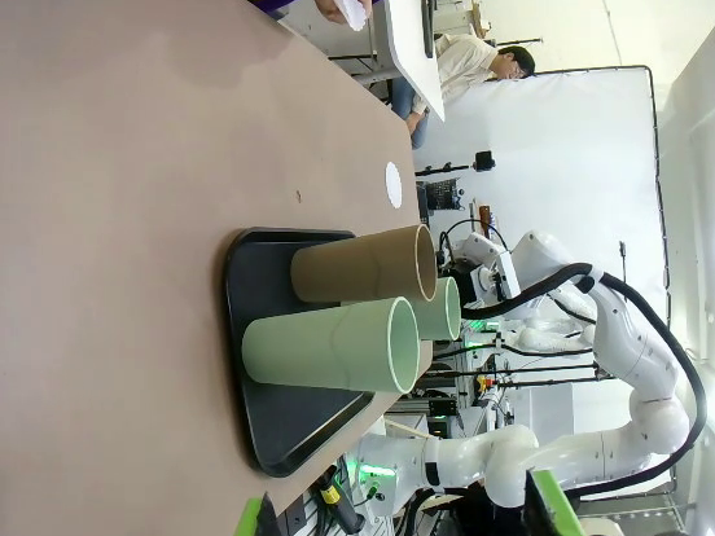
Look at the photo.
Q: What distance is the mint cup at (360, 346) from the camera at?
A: 38 cm.
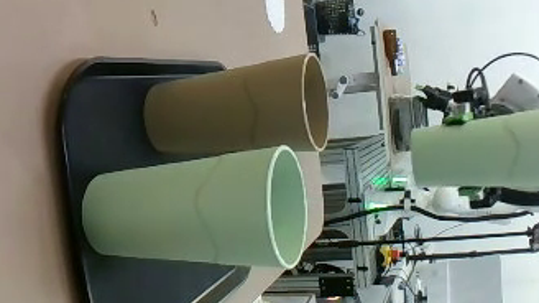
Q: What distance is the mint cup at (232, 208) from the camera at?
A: 38 cm.
